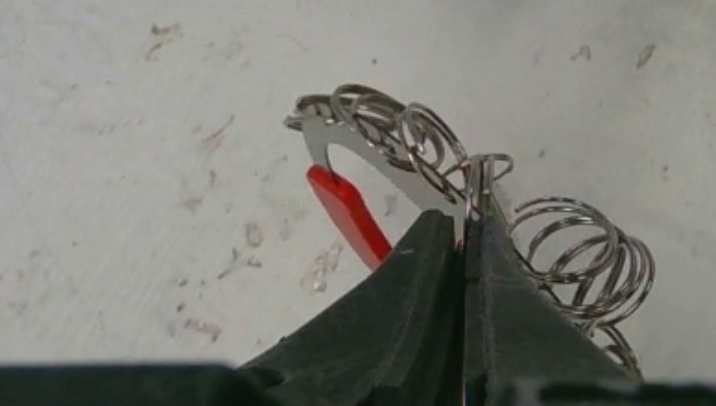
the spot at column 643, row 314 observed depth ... 26.8 centimetres.
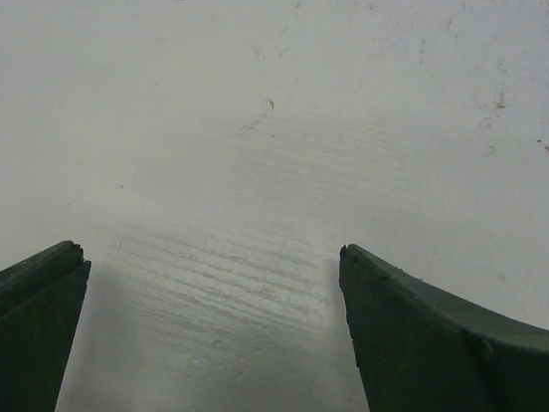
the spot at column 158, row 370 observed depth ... 15.7 centimetres.
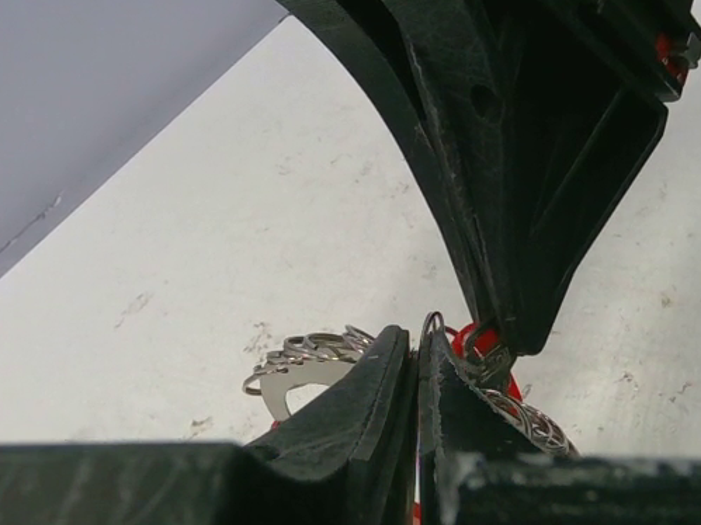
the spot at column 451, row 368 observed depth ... 11.0 centimetres.
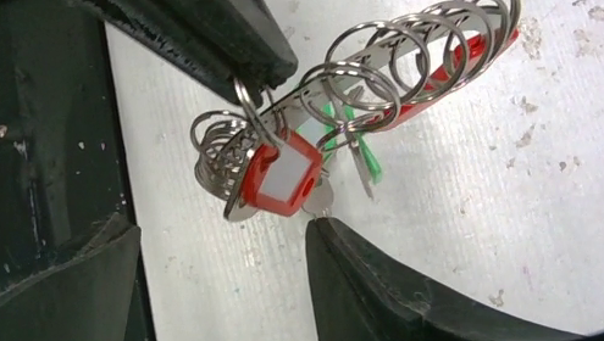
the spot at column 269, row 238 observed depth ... 28.7 centimetres.
